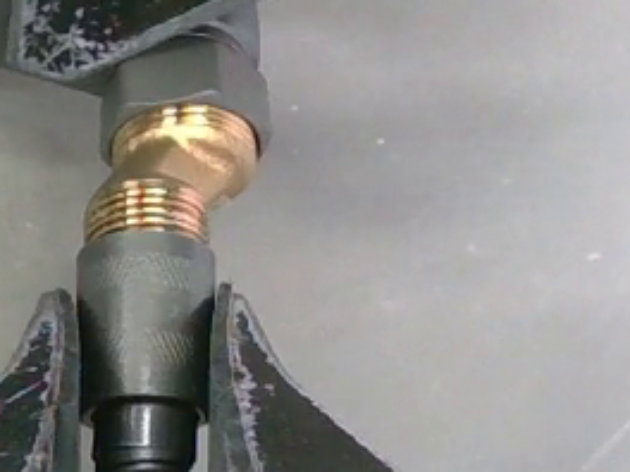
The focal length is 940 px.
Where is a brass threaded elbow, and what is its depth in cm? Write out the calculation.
Location: (187, 160)
Edge pixels: (113, 174), (254, 174)
Span in pixels = 254 − 113 = 141 px
Real span ≈ 2.4 cm
Distance = focal length × real span / span in pixels = 940 × 2.4 / 141 = 16.0 cm
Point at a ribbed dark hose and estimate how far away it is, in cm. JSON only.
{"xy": [144, 437], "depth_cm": 12.7}
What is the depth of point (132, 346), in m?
0.132
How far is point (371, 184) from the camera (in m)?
0.251
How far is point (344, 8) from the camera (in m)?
0.269
